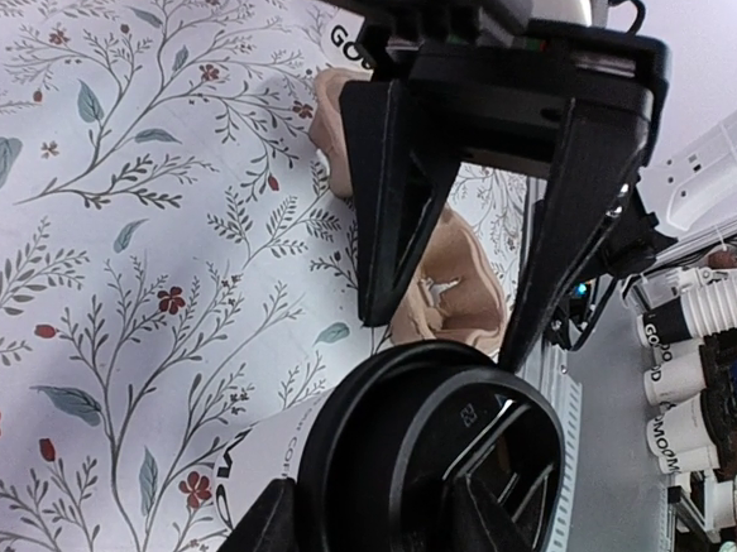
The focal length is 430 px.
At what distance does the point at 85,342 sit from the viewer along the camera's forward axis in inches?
6.16

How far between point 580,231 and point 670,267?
0.68 m

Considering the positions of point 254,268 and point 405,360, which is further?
point 254,268

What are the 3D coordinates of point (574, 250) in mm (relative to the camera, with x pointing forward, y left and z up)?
(102, -53, 7)

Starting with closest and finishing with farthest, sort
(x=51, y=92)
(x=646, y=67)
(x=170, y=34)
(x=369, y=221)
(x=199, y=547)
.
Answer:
1. (x=646, y=67)
2. (x=369, y=221)
3. (x=199, y=547)
4. (x=51, y=92)
5. (x=170, y=34)

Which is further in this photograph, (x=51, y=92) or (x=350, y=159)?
(x=51, y=92)

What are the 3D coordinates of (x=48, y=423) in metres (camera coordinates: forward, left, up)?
(0.133, 0.129, -0.059)

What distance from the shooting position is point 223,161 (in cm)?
23.9

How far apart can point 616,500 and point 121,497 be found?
1.646 feet

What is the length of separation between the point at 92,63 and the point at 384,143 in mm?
204

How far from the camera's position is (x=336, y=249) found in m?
0.27

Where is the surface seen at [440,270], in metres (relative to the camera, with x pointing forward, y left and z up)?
(0.305, -0.051, 0.004)

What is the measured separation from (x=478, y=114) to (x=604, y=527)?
459 mm

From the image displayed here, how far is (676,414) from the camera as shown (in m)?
0.49

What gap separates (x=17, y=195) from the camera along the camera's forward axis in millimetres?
153

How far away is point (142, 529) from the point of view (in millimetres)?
140

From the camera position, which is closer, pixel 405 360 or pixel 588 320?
pixel 405 360

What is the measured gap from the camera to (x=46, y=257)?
15.6 cm

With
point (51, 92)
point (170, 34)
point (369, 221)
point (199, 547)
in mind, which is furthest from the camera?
point (170, 34)

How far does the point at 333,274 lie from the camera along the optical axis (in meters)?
0.26

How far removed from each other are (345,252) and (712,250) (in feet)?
2.10

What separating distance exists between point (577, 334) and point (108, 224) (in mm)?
469

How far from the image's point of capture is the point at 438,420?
0.323ft
